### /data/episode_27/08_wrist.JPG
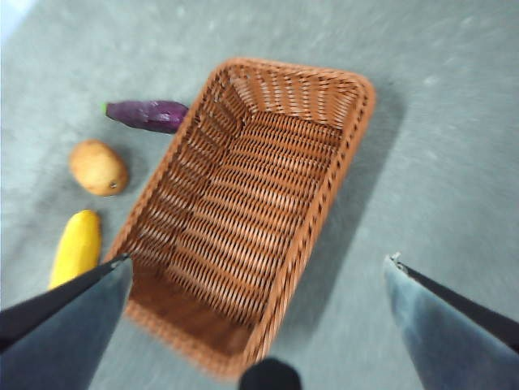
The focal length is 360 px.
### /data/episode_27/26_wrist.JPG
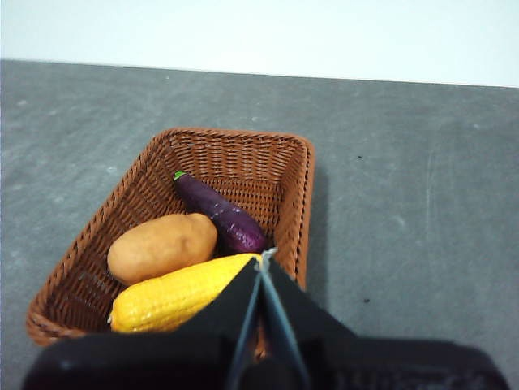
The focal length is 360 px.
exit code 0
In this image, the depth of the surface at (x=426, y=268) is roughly 36 cm.
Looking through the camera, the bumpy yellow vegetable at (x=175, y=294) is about 28 cm away.
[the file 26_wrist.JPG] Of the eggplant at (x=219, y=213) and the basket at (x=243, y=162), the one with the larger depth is the basket.
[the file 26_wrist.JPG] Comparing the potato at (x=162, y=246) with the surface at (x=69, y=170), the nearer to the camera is the potato at (x=162, y=246).
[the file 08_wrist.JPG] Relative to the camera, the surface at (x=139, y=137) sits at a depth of 51 cm.
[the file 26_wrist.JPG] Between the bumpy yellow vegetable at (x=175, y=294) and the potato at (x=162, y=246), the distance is 4 cm.
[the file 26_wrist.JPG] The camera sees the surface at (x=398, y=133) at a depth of 57 cm.
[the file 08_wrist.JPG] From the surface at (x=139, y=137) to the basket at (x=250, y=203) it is 21 cm.
